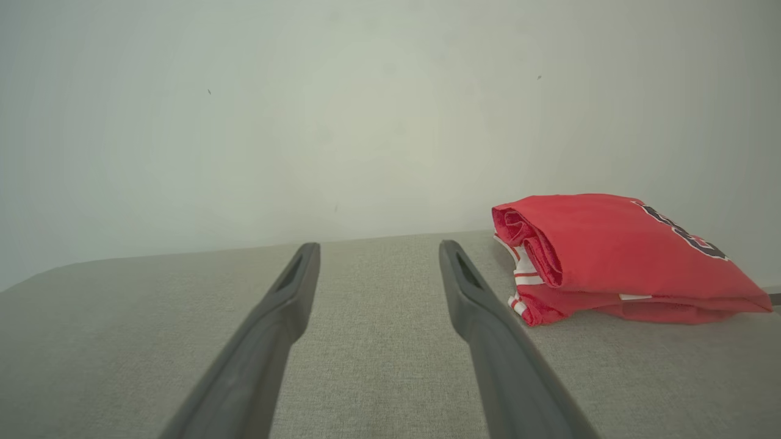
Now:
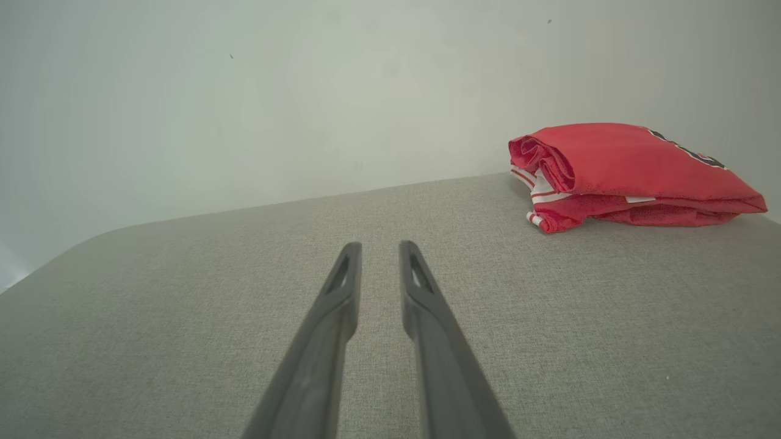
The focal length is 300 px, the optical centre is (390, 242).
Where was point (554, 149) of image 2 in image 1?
[539, 230]
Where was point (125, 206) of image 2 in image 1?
[89, 237]
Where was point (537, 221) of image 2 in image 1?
[519, 309]
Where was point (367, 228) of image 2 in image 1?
[332, 301]
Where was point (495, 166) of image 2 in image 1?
[481, 219]
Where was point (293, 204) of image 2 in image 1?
[260, 257]
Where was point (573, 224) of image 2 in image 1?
[560, 317]
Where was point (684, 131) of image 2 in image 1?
[673, 192]
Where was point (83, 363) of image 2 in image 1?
out of view
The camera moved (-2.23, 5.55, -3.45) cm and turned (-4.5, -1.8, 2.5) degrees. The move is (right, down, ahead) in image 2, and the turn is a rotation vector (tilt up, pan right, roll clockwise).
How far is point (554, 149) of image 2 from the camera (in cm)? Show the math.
In image 1: (539, 230)
Lens distortion: small
Without the rotation = (539, 230) rotated by (4.5, 1.8, -2.5) degrees = (551, 199)
Disparity in y = 199 - 149 = 50 px
Pixels from centre = 199 - 242 = -43 px
Depth = (focal length × move down - pixels from centre × move ahead) / disparity = (300 × 5.55 - (-43) × (-3.45)) / 50 = (1665 - 148.35) / 50 = 1516.65 / 50 = 30.3 cm
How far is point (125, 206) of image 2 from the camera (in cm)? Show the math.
In image 1: (89, 237)
Lens distortion: too large to triangulate
Depth by eye ≈ 72.6 cm
